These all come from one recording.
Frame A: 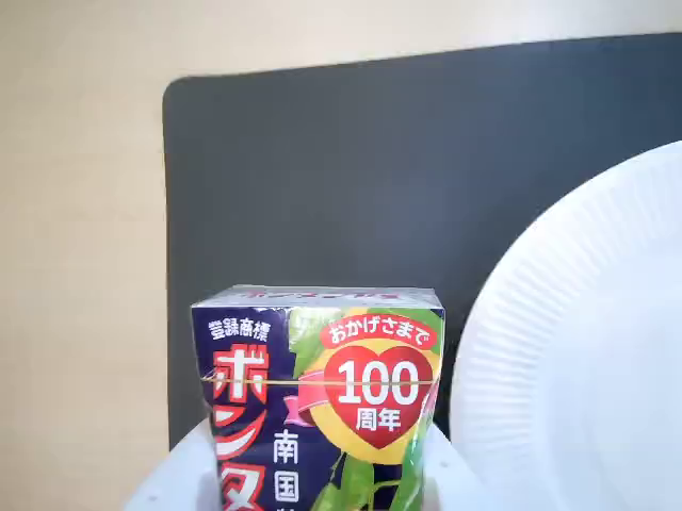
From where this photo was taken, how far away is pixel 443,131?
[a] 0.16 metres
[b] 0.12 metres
[a] 0.16 metres
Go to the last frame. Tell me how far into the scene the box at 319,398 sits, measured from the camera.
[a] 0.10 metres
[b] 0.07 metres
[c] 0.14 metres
[a] 0.10 metres
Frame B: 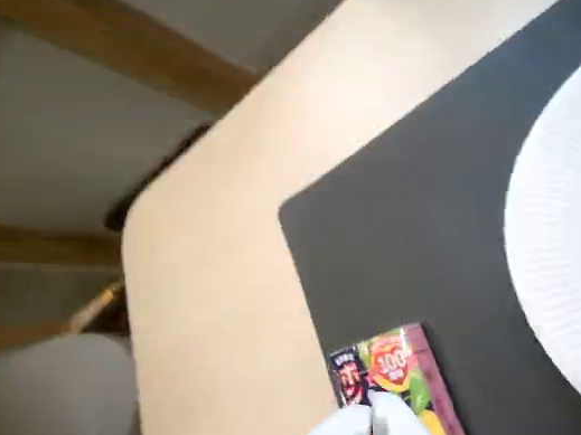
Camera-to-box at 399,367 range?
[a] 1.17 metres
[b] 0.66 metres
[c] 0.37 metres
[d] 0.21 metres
[d] 0.21 metres
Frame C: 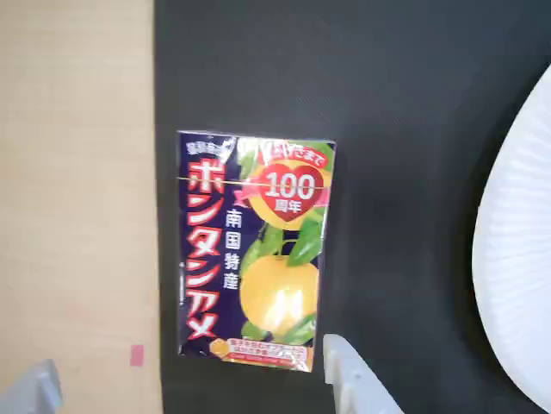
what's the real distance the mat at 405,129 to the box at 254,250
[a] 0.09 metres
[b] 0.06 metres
[a] 0.09 metres
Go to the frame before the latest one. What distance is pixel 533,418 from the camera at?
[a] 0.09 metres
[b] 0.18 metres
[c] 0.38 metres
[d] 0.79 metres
[b] 0.18 metres
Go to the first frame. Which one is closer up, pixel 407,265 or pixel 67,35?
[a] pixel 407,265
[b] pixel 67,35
[a] pixel 407,265
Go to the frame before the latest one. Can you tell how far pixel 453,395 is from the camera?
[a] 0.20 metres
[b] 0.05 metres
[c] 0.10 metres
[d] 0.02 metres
[a] 0.20 metres
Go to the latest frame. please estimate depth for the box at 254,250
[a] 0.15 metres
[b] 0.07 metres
[a] 0.15 metres
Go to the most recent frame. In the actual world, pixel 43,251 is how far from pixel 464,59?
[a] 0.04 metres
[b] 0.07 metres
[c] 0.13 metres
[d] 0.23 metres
[d] 0.23 metres
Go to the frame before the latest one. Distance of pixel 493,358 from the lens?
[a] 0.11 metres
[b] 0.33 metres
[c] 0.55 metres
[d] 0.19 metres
[d] 0.19 metres
